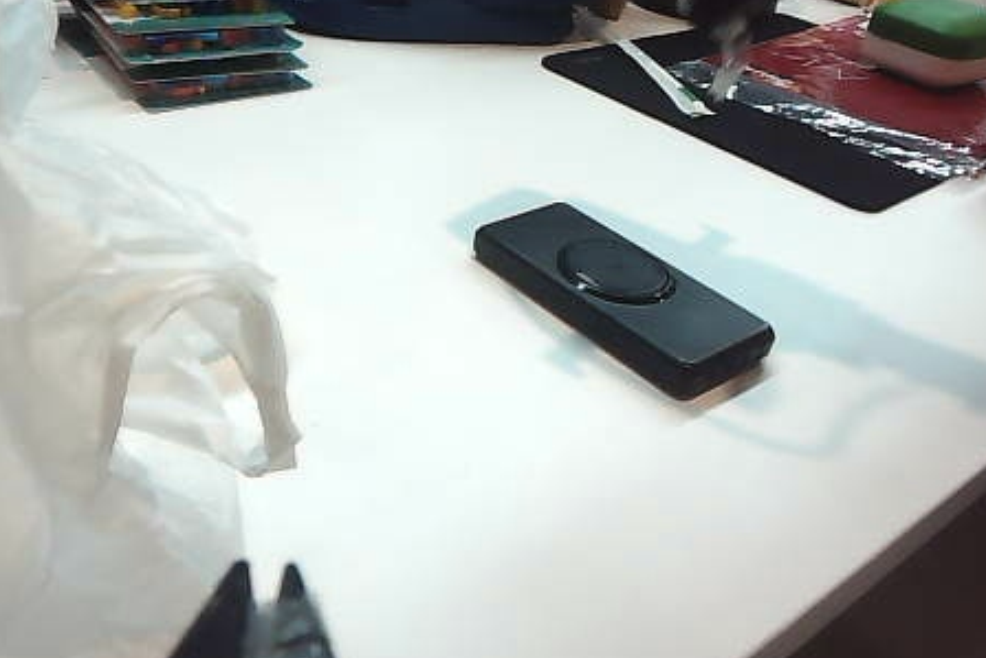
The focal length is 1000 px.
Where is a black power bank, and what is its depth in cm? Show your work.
Pixel: (672, 329)
Edge pixels: (490, 222), (741, 373)
Apparent size = sqrt((741 - 490)^2 + (373 - 222)^2) = 293 px
True size ≈ 14.3 cm
Distance = focal length * true size / apparent size = 1000 * 14.3 / 293 = 48.8 cm
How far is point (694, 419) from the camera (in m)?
0.429
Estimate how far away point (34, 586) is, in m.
0.268
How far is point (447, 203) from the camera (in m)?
0.582
